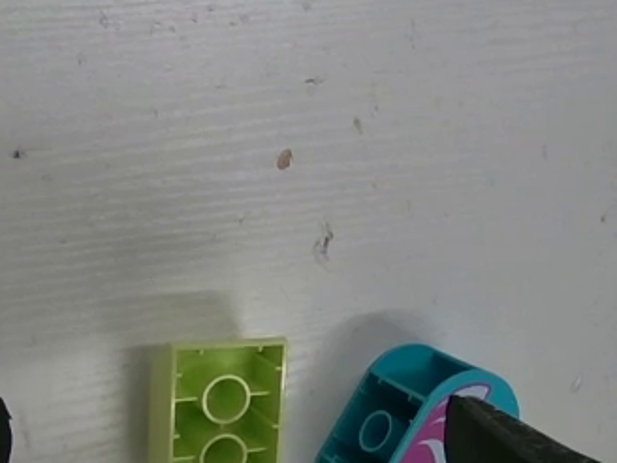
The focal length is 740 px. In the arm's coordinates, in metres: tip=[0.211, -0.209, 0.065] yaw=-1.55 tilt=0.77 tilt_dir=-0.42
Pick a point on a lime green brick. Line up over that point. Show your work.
Lime green brick: pixel (219, 428)
Spot straight below the gripper: (168, 369)
Error right in the picture ≈ 0.014 m
Error up in the picture ≈ -0.016 m
Picture right, in the arm's axes = (cos(yaw), sin(yaw)) = (cos(-1.55), sin(-1.55)) = (0.021, -1.000)
Picture up, in the arm's axes = (-sin(yaw), cos(yaw)) = (1.000, 0.021)
Move = error right × picture right + error up × picture up = 0.014 × (0.021, -1.000) + (-0.016) × (1.000, 0.021) = (-0.016, -0.014) m
Target = tip + move = (0.211, -0.209) + (-0.016, -0.014) = (0.195, -0.223) m
Length of the move = √((-0.016)² + (-0.014)²) = 0.021 m
Lined up to begin with (within 0.02 m)? 0.021 ≥ 0.02, so no
